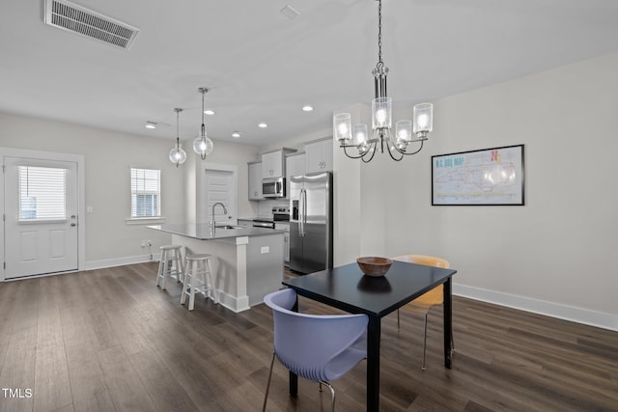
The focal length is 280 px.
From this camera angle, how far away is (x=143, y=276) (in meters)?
4.76

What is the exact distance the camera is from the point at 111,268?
5.29m

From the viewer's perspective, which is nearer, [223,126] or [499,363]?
[499,363]

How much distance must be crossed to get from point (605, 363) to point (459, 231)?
1.82m

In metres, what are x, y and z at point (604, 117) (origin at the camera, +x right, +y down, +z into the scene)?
(2.98, -0.89, 2.78)

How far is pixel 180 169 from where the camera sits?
6.41 meters

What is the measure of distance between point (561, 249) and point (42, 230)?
755cm

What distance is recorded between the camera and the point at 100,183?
17.5ft

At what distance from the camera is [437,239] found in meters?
3.93

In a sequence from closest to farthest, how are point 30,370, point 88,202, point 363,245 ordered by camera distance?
point 30,370, point 363,245, point 88,202

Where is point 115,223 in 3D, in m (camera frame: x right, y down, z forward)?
(-3.85, 0.35, 5.50)

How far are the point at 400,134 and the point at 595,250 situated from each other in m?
2.57

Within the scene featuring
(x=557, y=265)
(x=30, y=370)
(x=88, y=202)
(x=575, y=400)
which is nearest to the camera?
(x=575, y=400)

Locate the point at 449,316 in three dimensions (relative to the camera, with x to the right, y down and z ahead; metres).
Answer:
(1.09, 0.86, 2.14)

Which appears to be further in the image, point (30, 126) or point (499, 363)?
point (30, 126)

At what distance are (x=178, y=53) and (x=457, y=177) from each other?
11.8ft

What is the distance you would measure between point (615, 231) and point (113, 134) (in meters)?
7.61

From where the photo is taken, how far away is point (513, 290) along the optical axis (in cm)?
332

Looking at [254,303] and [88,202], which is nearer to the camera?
[254,303]

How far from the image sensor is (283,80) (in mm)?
3314

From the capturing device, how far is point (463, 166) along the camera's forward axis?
366 cm

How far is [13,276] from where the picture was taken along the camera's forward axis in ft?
14.9

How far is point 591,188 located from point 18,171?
790 centimetres
